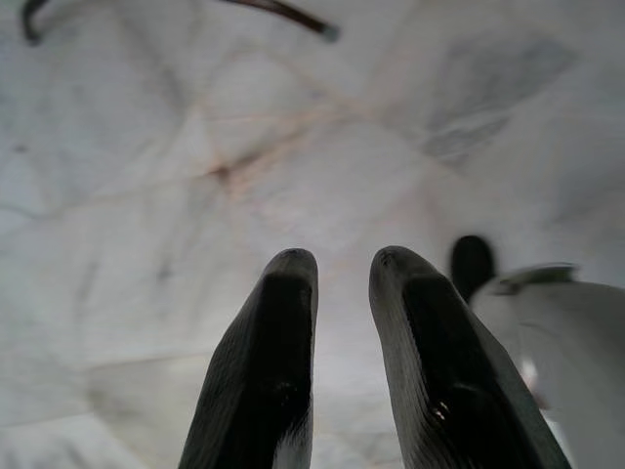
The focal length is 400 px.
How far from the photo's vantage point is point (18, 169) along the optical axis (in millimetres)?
884

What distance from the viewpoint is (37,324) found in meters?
0.86

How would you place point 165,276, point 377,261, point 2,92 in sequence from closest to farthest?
point 377,261 → point 165,276 → point 2,92

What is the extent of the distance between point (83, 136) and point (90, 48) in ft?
0.64

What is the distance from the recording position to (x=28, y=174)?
0.88 metres

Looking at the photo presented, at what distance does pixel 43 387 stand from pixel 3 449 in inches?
6.81

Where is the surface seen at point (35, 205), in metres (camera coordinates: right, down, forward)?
(-0.620, -0.060, 0.869)

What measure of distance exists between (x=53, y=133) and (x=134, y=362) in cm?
53.1

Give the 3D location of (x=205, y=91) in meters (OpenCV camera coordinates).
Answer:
(-0.221, -0.286, 0.795)

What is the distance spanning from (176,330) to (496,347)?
79.3 centimetres

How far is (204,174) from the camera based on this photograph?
30.43 inches

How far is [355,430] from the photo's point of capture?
0.66 metres

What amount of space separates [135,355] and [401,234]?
0.58 m

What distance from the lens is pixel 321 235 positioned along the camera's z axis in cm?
67.9

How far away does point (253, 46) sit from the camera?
2.559 feet

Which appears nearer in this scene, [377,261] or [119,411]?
[377,261]

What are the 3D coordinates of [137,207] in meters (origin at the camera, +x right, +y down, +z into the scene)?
(-0.366, -0.052, 0.811)

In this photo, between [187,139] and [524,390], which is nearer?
[524,390]

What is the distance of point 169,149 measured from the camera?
80.2 centimetres

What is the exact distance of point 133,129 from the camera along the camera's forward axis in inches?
32.49

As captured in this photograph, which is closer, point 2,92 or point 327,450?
point 327,450

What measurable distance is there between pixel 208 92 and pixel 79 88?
30.9 centimetres

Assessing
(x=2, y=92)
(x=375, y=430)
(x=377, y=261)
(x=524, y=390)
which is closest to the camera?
(x=524, y=390)
